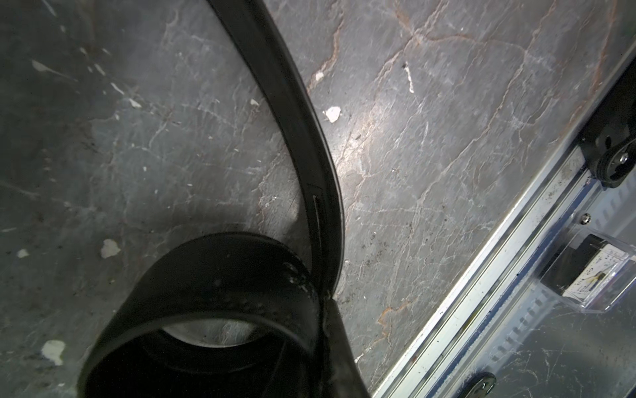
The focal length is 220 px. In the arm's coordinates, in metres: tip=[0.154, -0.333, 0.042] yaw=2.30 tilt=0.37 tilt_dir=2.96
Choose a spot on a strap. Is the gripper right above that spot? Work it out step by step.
Strap: at (243, 15)
Where the gripper would land: (301, 276)
Offset right in the picture ≈ -0.021 m
Offset up in the picture ≈ 0.111 m
Picture right, in the arm's axes = (cos(yaw), sin(yaw)) = (cos(2.30), sin(2.30)) = (-0.666, 0.746)
Picture up, in the arm's axes = (-sin(yaw), cos(yaw)) = (-0.746, -0.666)
Move = offset right * picture right + offset up * picture up = -0.021 * (-0.666, 0.746) + 0.111 * (-0.746, -0.666) = (-0.069, -0.090) m
Goal = tip + move = (0.154, -0.333) + (-0.069, -0.090) = (0.085, -0.423) m
Distance to move = sqrt((-0.069)^2 + (-0.090)^2) = 0.113 m
Lined up (within 0.02 m)? 0.113 >= 0.02, so no
